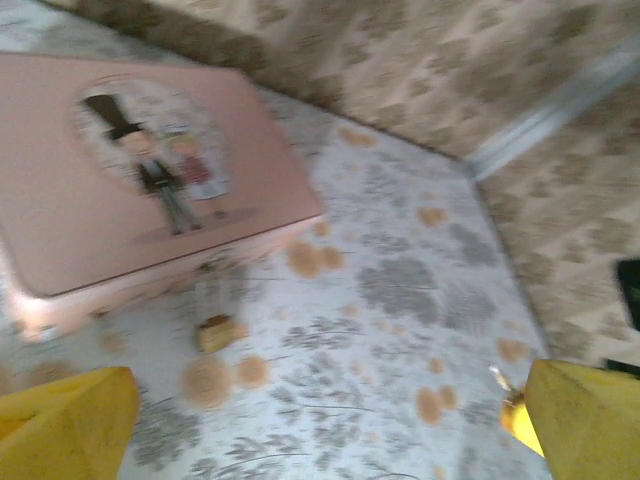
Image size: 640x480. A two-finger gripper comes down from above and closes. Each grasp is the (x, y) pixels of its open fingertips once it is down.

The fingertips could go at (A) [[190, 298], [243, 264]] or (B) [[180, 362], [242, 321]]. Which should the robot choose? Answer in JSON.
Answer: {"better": "B", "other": "misses"}

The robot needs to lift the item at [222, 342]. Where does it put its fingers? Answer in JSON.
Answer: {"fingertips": [[185, 351], [234, 323]]}

